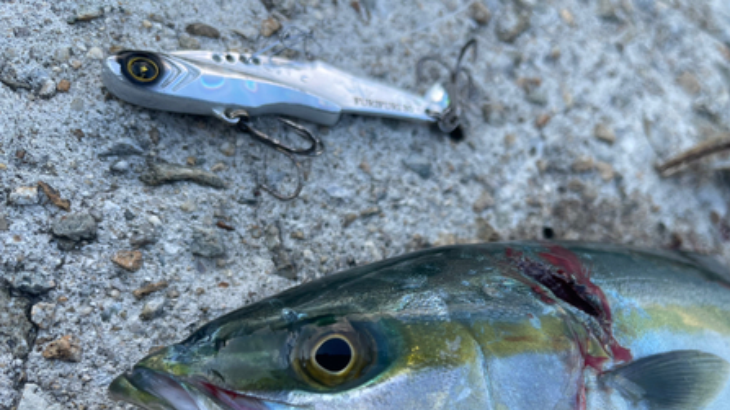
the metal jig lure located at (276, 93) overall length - 4 in.
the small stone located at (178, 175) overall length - 1 in.
